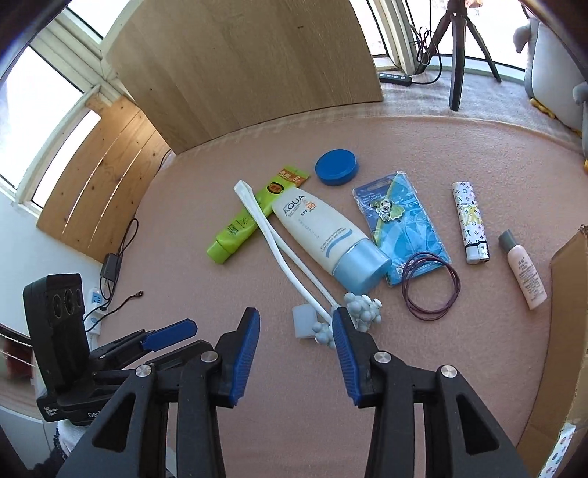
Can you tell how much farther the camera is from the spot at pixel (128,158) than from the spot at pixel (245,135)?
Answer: It's 89 millimeters deeper.
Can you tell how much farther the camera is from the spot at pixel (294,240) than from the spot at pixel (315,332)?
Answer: It's 61 millimeters deeper.
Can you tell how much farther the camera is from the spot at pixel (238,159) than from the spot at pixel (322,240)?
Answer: It's 172 millimeters deeper.
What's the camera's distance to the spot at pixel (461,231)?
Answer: Looks like 165 millimeters.
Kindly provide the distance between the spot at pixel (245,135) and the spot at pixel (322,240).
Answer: I'd say 325 millimeters.
